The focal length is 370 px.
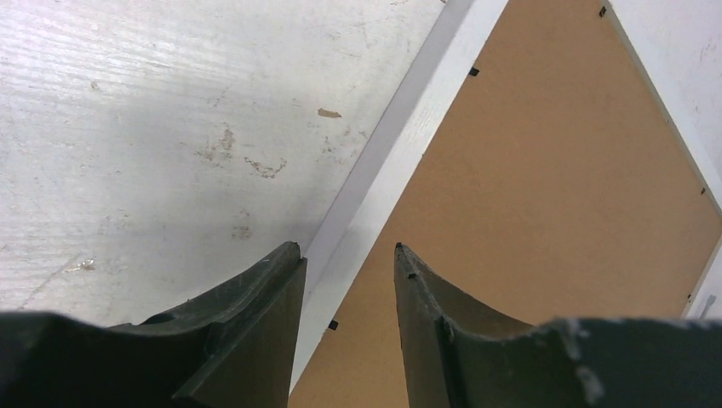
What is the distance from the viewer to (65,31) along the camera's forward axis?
0.13 metres

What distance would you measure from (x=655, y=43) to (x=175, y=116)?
36.0cm

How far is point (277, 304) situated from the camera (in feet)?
0.34

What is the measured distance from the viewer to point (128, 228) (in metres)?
0.15

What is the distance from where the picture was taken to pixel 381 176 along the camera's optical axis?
0.18m

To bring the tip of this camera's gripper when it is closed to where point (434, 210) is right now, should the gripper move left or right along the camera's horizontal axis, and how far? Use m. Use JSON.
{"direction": "right", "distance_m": 0.047}

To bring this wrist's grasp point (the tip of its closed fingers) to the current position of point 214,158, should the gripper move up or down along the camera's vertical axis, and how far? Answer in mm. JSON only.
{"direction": "up", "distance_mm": 39}

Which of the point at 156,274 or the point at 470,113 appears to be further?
the point at 470,113

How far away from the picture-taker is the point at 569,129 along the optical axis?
24.7 centimetres

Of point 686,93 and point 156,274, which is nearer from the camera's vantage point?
point 156,274

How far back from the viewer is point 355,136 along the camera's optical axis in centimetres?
19.3

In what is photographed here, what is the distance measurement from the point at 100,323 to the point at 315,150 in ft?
0.40

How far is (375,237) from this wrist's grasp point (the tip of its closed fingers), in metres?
0.04

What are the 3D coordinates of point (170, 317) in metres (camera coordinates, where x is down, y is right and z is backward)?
(0.022, -0.038, -0.074)

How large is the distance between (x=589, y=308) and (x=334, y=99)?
0.906 ft

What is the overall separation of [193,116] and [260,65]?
37 millimetres

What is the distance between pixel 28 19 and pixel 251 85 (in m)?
0.08

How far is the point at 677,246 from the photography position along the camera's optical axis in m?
0.36

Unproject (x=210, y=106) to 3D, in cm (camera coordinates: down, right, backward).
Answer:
(-4.4, -6.4, -15.8)

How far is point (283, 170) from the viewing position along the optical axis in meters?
0.18

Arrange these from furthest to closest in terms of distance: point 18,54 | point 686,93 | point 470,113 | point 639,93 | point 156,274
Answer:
point 686,93, point 639,93, point 470,113, point 156,274, point 18,54

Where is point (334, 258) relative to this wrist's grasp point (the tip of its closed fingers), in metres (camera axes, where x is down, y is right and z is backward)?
(0.008, -0.007, -0.034)

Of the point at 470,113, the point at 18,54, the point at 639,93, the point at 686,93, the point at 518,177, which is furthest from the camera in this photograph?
the point at 686,93

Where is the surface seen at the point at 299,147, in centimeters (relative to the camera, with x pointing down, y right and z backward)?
(-3.0, -2.9, -18.0)

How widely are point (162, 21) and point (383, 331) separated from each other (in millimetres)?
184

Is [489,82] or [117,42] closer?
[117,42]

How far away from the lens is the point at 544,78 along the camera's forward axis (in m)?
0.23
